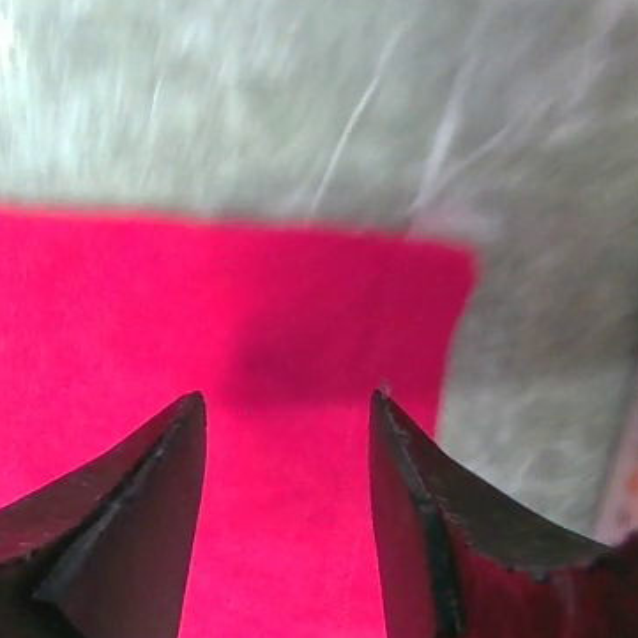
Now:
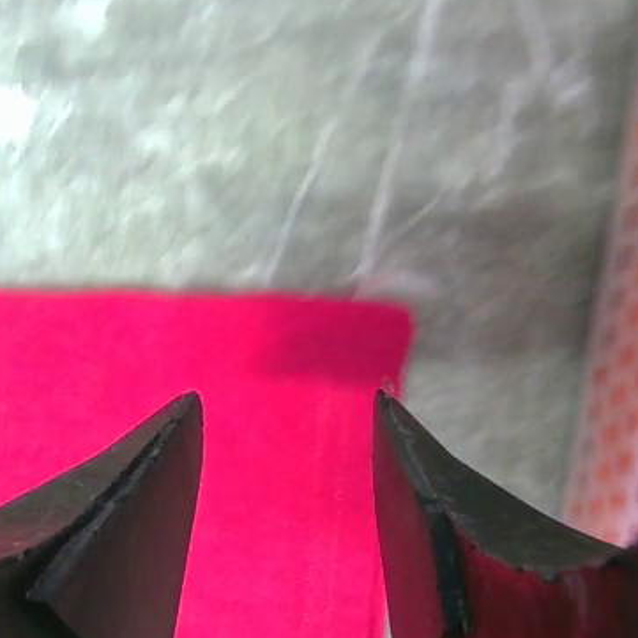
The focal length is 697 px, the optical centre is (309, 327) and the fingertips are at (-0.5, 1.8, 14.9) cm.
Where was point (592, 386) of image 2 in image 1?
out of view
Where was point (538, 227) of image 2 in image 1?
[618, 164]
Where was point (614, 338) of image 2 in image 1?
out of view
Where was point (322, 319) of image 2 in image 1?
[371, 260]
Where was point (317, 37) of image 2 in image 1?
out of view
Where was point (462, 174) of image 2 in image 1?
[539, 99]
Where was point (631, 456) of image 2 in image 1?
out of view
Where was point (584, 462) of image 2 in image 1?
out of view
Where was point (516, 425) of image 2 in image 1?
[569, 386]
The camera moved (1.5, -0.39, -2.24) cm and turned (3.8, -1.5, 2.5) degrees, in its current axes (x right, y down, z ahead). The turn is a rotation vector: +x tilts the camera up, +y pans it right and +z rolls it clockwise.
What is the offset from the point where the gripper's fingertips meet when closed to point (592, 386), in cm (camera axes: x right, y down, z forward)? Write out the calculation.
Same point in image 1: out of view, so can't triangulate
Depth by eye ≈ 19.2 cm
Right of the camera = (x − centre x) × depth ÷ focal length = (592 − 309) × 19.2 ÷ 697 = 7.8 cm
Down from the camera = (y − centre y) × depth ÷ focal length = (386 − 327) × 19.2 ÷ 697 = 1.6 cm
Offset = (right, down, depth) − fingertips = (7.8, 1.6, 19.2) − (-0.5, 1.8, 14.9) = (8.3, -0.2, 4.3) cm
Would closing now pinch that exact spot? no
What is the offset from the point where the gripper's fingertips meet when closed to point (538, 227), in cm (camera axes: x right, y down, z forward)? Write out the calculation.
Same point in image 1: (618, 164)
Lens distortion: small
With the camera's turn undone = (618, 164) rotated by (-3.8, 1.5, -2.5) degrees = (629, 197)
Shift in x = 629 − 538 = 91 px
Pixels from centre = 629 − 309 = 320 px
Depth = (focal length × move right − pixels from centre × move ahead) ÷ shift = (697 × 1.5 − 320 × (-2.24)) ÷ 91 = (1045.5 − (-716.8)) ÷ 91 = 1762.3 ÷ 91 = 19.4 cm
Right of the camera = (x − centre x) × depth ÷ focal length = (538 − 309) × 19.4 ÷ 697 = 6.4 cm
Down from the camera = (y − centre y) × depth ÷ focal length = (227 − 327) × 19.4 ÷ 697 = -2.8 cm
Offset = (right, down, depth) − fingertips = (6.4, -2.8, 19.4) − (-0.5, 1.8, 14.9) = (6.9, -4.6, 4.5) cm
Would closing now pinch that exact spot? no
